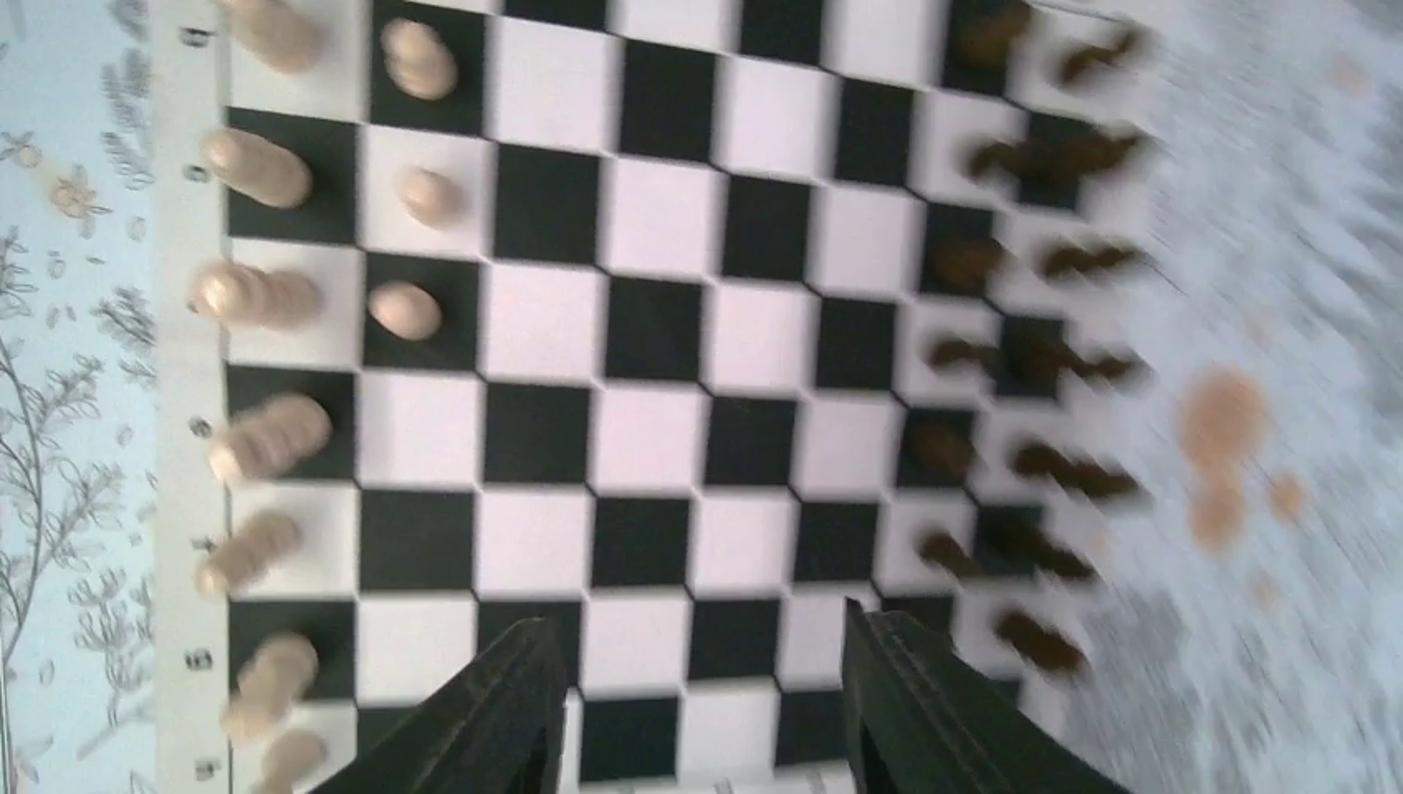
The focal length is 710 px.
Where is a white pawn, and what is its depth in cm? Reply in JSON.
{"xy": [260, 169], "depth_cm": 18.0}
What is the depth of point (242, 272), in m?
0.170
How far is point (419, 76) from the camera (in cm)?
20.0
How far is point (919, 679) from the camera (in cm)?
7.3
